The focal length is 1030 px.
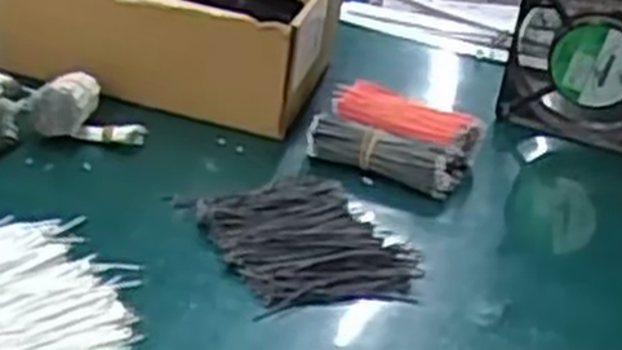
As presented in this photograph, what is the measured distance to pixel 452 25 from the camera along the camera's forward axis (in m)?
0.90

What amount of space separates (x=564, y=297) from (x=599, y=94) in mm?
204

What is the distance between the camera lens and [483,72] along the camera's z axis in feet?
2.82

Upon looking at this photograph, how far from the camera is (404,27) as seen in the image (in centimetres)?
90.3

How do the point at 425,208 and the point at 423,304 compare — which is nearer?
the point at 423,304

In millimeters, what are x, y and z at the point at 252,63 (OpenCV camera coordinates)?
(-40, -75, 688)

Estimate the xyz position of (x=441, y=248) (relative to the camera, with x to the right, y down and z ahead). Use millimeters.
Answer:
(74, 42, 592)

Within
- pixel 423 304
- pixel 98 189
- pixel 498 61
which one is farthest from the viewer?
pixel 498 61

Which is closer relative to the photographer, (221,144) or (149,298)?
(149,298)

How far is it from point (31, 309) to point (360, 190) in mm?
236

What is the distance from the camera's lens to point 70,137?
65.3 cm

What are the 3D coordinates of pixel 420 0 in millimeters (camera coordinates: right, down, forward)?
(98, -157, 920)

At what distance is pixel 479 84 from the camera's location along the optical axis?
2.825ft

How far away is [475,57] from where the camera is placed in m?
0.87

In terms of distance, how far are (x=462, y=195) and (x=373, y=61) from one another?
0.25 meters

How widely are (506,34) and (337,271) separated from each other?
390mm

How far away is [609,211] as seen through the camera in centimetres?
67.4

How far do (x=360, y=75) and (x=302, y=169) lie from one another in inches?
8.99

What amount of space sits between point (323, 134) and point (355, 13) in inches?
10.93

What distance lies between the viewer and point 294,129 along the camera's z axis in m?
0.69

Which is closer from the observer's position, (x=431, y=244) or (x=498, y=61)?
(x=431, y=244)

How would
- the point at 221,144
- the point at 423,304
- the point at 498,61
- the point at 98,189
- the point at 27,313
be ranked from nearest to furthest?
1. the point at 27,313
2. the point at 423,304
3. the point at 98,189
4. the point at 221,144
5. the point at 498,61

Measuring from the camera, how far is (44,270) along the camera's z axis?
20.25 inches
